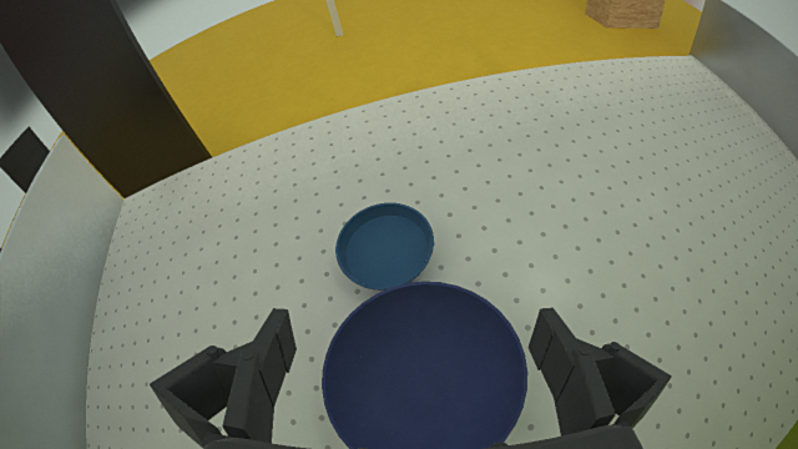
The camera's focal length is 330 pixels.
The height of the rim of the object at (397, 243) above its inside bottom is 1.4cm.
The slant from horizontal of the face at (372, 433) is 42 deg.
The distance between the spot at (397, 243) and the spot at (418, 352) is 11.9cm.
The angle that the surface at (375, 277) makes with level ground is 0 deg.
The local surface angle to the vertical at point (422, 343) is 88 deg.
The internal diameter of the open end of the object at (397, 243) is 9.9cm.
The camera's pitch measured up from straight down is 35 deg.
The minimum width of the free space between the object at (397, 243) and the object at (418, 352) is 1.9cm.
